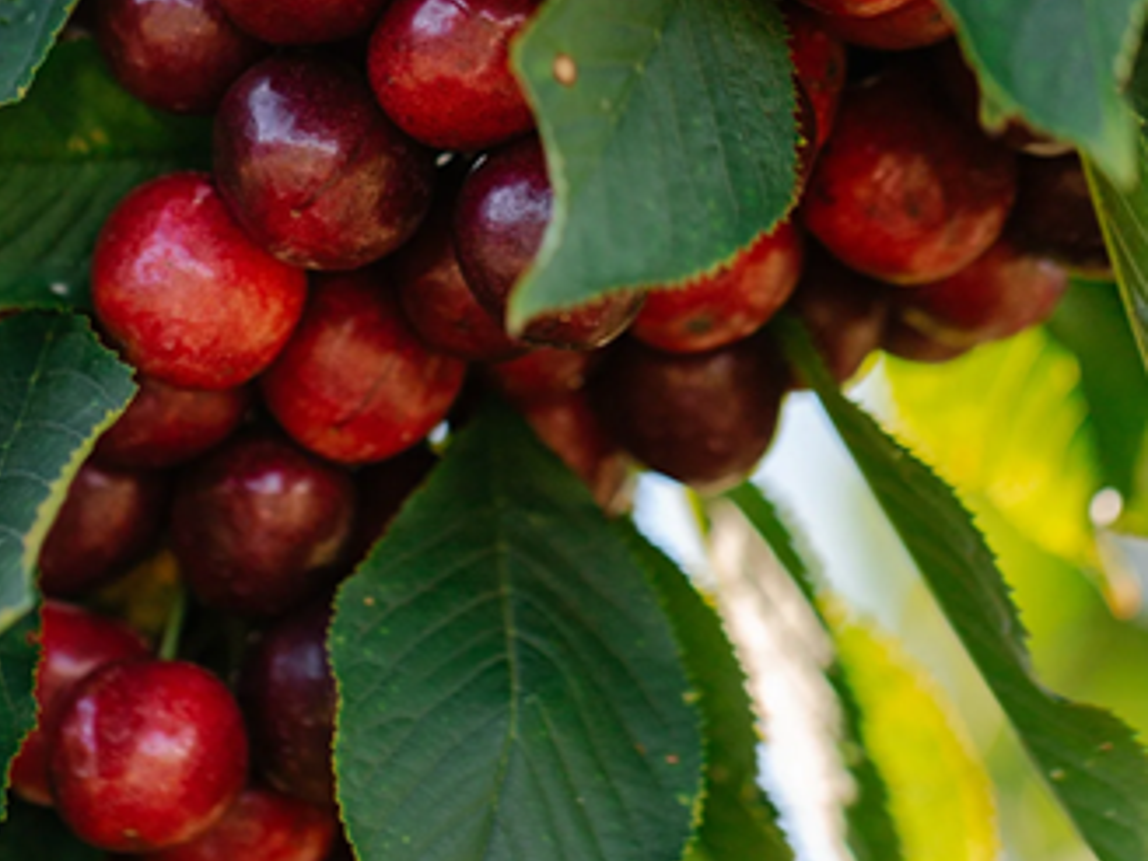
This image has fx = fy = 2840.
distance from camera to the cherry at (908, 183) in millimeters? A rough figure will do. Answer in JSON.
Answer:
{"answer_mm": 329}
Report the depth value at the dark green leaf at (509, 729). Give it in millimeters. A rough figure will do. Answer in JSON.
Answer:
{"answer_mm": 312}
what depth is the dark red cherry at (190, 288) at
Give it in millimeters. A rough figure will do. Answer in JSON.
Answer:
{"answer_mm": 315}
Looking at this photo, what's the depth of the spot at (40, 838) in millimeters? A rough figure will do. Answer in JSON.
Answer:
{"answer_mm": 342}
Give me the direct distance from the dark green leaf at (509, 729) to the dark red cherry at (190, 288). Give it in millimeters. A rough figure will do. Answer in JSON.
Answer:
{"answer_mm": 60}
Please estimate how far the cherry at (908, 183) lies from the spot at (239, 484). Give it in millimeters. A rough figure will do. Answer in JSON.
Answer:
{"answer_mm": 85}
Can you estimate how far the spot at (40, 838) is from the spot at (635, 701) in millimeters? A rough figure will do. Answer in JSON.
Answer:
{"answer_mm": 74}
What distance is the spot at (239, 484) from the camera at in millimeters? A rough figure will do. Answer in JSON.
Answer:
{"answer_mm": 334}
